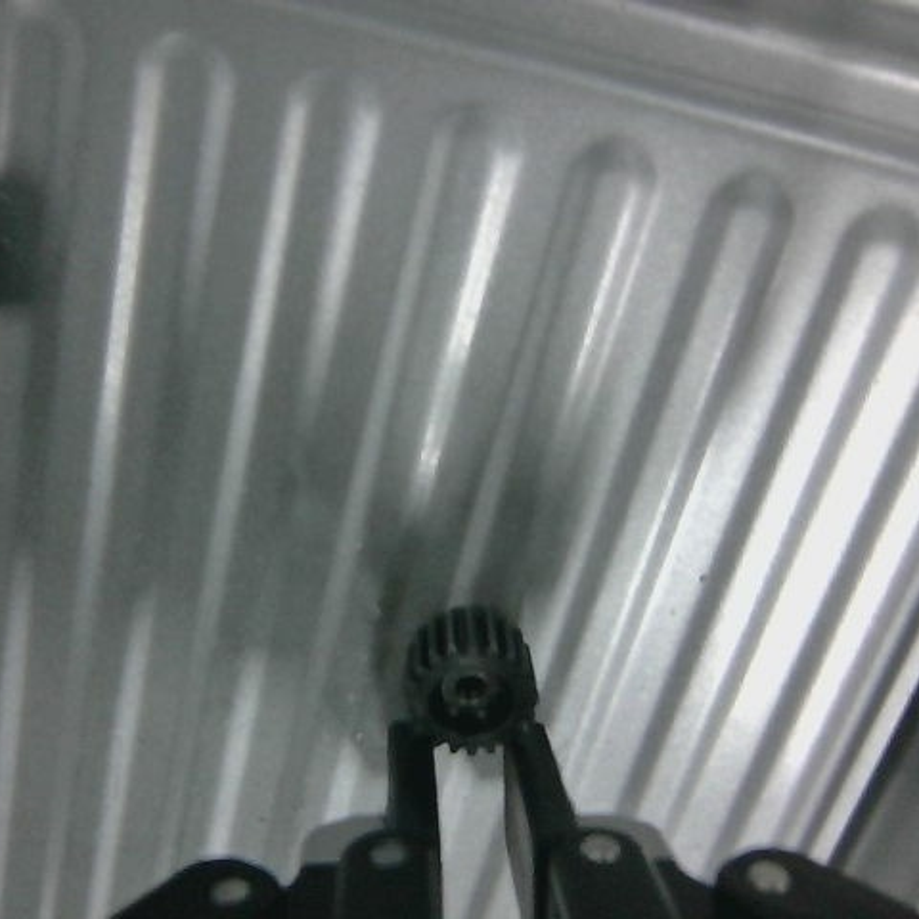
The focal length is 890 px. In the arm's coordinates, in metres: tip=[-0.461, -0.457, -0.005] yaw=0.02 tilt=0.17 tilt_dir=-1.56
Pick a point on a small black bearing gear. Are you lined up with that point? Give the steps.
Small black bearing gear: pixel (468, 678)
Where the gripper would land: (467, 775)
Offset right in the picture ≈ -0.001 m
Offset up in the picture ≈ 0.024 m
Picture right, in the arm's axes = (cos(yaw), sin(yaw)) = (cos(0.02), sin(0.02)) = (1.000, 0.020)
Picture up, in the arm's axes = (-sin(yaw), cos(yaw)) = (-0.020, 1.000)
Move = offset right · picture right + offset up · picture up = -0.001 · (1.000, 0.020) + 0.024 · (-0.020, 1.000) = (-0.001, 0.024) m
New position = tip + move = (-0.461, -0.457) + (-0.001, 0.024) = (-0.462, -0.433) m
Distance to move = √((-0.001)² + 0.024²) = 0.024 m
Lined up (within 0.02 m)? 0.024 ≥ 0.02, so no
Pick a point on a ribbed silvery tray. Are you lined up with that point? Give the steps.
Ribbed silvery tray: pixel (741, 383)
Where the gripper would land: (467, 775)
Offset right in the picture ≈ 0.041 m
Offset up in the picture ≈ 0.072 m
Picture right, in the arm's axes = (cos(yaw), sin(yaw)) = (cos(0.02), sin(0.02)) = (1.000, 0.020)
Picture up, in the arm's axes = (-sin(yaw), cos(yaw)) = (-0.020, 1.000)
Move = offset right · picture right + offset up · picture up = 0.041 · (1.000, 0.020) + 0.072 · (-0.020, 1.000) = (0.040, 0.073) m
New position = tip + move = (-0.461, -0.457) + (0.040, 0.073) = (-0.421, -0.384) m
Distance to move = √(0.040² + 0.073²) = 0.083 m
Lined up (within 0.02 m)? 0.083 ≥ 0.02, so no
